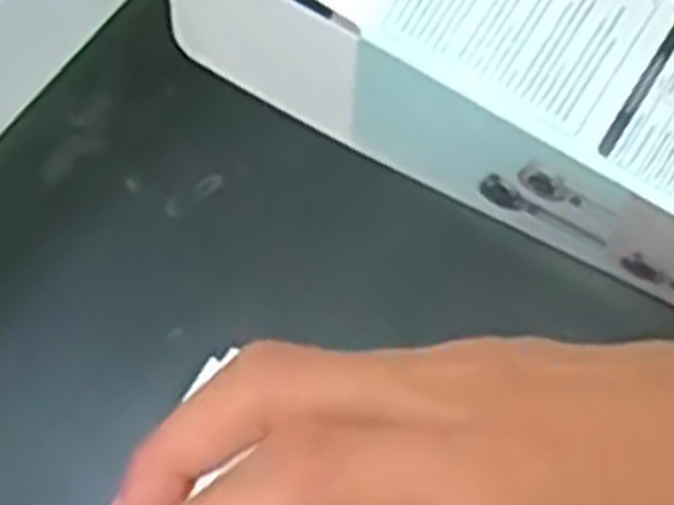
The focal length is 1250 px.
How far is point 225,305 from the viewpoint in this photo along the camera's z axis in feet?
1.393

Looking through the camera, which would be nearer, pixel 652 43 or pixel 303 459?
pixel 303 459

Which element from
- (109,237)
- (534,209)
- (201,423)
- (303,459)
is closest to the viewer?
(303,459)

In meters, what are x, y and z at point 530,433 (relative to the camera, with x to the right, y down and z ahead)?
(0.038, 0.035, 0.243)

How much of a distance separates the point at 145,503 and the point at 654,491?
10.3 centimetres

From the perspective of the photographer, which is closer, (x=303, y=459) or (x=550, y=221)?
(x=303, y=459)

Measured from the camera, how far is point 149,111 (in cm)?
42.5

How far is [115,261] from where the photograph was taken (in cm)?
42.5

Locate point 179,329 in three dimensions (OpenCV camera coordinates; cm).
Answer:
(-5.2, 2.6, 42.6)

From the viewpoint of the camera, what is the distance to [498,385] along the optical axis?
252 mm

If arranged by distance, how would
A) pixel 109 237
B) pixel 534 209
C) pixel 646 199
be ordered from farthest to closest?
pixel 109 237 > pixel 534 209 > pixel 646 199

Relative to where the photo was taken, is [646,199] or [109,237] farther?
[109,237]

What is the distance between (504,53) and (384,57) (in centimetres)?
3.6

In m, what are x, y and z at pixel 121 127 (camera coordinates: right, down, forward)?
(-0.071, -0.042, 0.424)

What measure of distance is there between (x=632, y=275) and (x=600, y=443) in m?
0.147

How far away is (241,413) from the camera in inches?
10.12

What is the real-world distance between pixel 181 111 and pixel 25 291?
3.09 inches

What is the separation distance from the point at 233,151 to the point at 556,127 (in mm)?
119

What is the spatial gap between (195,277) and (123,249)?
0.025 m

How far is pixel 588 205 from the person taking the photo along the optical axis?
0.365 meters

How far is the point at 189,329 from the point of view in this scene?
16.76 inches

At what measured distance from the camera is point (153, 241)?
0.423m

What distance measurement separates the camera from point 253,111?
1.387 feet
